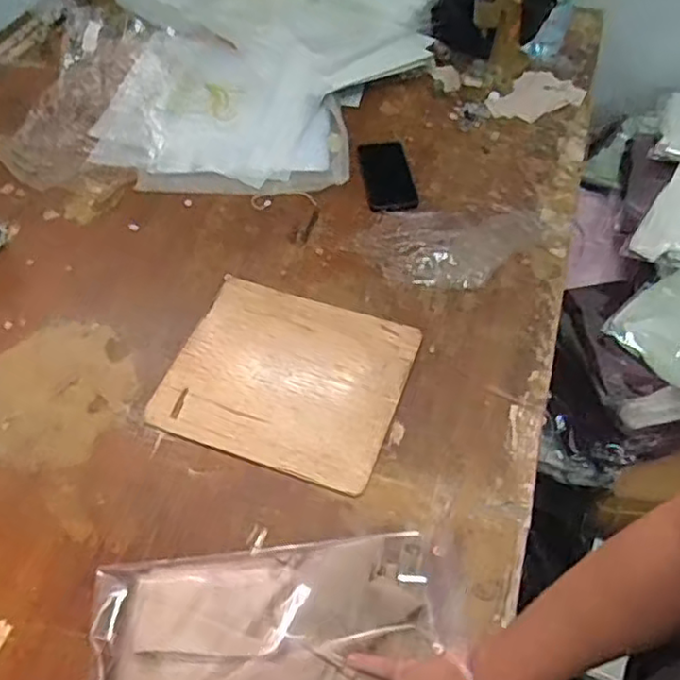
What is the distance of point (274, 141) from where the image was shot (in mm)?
1074

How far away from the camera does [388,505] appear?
0.72m

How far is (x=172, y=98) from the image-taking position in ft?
3.59

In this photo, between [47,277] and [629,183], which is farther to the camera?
[629,183]

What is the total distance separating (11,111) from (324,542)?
37.91 inches

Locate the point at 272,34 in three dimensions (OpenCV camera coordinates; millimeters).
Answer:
(-123, -559, 1186)

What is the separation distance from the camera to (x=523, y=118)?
1144mm

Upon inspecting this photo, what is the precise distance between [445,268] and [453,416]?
0.23 m

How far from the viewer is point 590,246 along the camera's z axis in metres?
1.27

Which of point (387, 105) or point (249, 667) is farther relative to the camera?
point (387, 105)

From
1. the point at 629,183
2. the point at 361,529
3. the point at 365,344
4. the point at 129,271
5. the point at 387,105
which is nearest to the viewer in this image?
the point at 361,529

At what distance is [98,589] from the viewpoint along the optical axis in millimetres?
659

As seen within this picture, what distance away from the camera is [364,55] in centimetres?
120.6

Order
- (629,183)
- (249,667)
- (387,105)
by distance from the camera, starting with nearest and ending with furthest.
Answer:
(249,667) → (387,105) → (629,183)

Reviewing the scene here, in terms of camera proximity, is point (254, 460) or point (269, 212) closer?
point (254, 460)

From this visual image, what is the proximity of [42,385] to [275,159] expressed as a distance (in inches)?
19.77

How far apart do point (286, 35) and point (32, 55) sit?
51.0 centimetres

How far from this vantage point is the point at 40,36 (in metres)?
1.27

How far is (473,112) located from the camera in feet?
3.79

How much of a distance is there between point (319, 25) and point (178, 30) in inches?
12.88

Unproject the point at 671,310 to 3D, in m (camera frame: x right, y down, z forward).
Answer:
(0.604, -0.054, 1.189)

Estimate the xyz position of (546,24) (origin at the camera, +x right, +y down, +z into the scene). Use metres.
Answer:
(0.384, -0.588, 1.210)

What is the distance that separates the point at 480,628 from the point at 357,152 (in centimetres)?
71.0
